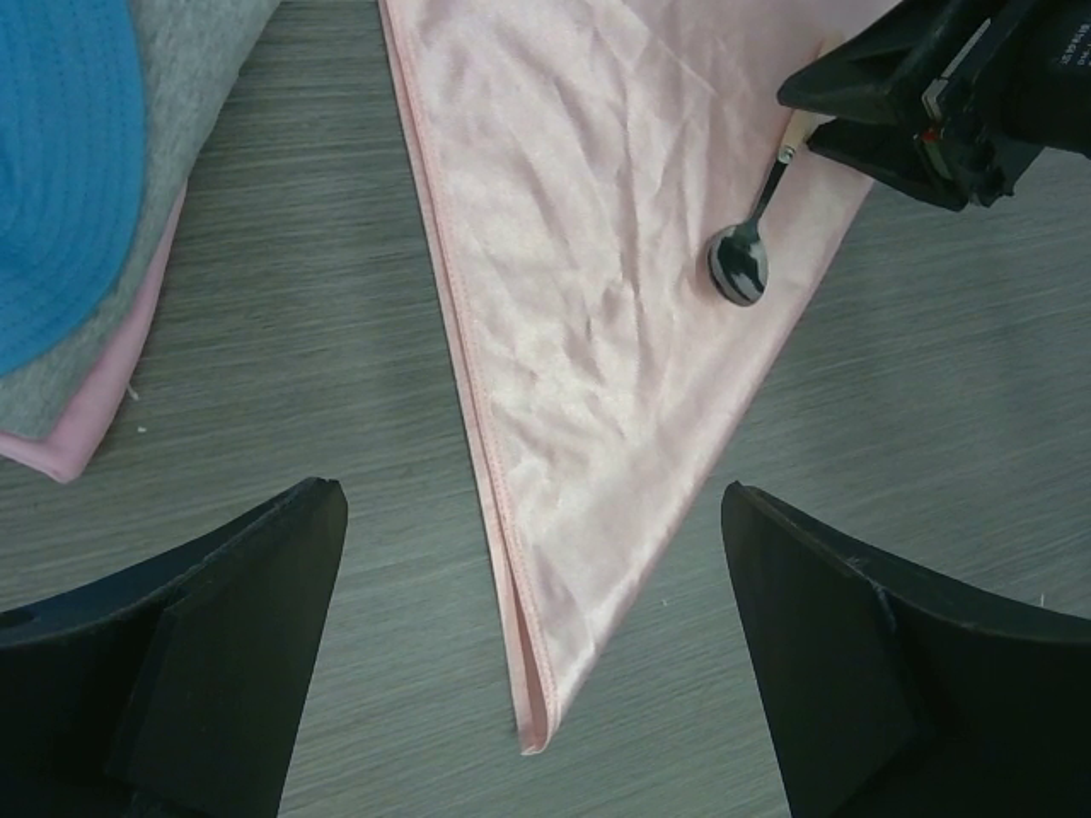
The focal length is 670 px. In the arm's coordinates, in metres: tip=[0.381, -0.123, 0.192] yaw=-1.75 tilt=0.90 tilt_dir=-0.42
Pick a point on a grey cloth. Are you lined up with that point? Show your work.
Grey cloth: at (195, 41)
Going straight down, the gripper lands at: (426, 445)
Error right in the picture: about -0.090 m
Error up in the picture: about 0.149 m
Picture right, in the arm's axes = (cos(yaw), sin(yaw)) = (cos(-1.75), sin(-1.75)) = (-0.178, -0.984)
Picture up, in the arm's axes = (-sin(yaw), cos(yaw)) = (0.984, -0.178)
Move = error right * picture right + error up * picture up = -0.090 * (-0.178, -0.984) + 0.149 * (0.984, -0.178) = (0.163, 0.062) m
Target = tip + move = (0.381, -0.123) + (0.163, 0.062) = (0.544, -0.061) m
Length of the move = sqrt(0.163^2 + 0.062^2) = 0.174 m
Lined up (within 0.02 m)? 0.174 >= 0.02, so no
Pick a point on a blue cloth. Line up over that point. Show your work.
Blue cloth: at (74, 137)
Going straight down, the gripper lands at: (426, 445)
Error right in the picture: about -0.128 m
Error up in the picture: about 0.111 m
Picture right, in the arm's axes = (cos(yaw), sin(yaw)) = (cos(-1.75), sin(-1.75)) = (-0.178, -0.984)
Picture up, in the arm's axes = (-sin(yaw), cos(yaw)) = (0.984, -0.178)
Move = error right * picture right + error up * picture up = -0.128 * (-0.178, -0.984) + 0.111 * (0.984, -0.178) = (0.132, 0.106) m
Target = tip + move = (0.381, -0.123) + (0.132, 0.106) = (0.513, -0.017) m
Length of the move = sqrt(0.132^2 + 0.106^2) = 0.169 m
Lined up to begin with (within 0.02 m)? 0.169 >= 0.02, so no
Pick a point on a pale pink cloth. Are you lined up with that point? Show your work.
Pale pink cloth: at (588, 137)
Going straight down, the gripper lands at: (426, 445)
Error right in the picture: about 0.079 m
Error up in the picture: about 0.153 m
Picture right, in the arm's axes = (cos(yaw), sin(yaw)) = (cos(-1.75), sin(-1.75)) = (-0.178, -0.984)
Picture up, in the arm's axes = (-sin(yaw), cos(yaw)) = (0.984, -0.178)
Move = error right * picture right + error up * picture up = 0.079 * (-0.178, -0.984) + 0.153 * (0.984, -0.178) = (0.136, -0.105) m
Target = tip + move = (0.381, -0.123) + (0.136, -0.105) = (0.517, -0.228) m
Length of the move = sqrt(0.136^2 + (-0.105)^2) = 0.172 m
Lined up (within 0.02 m)? 0.172 >= 0.02, so no
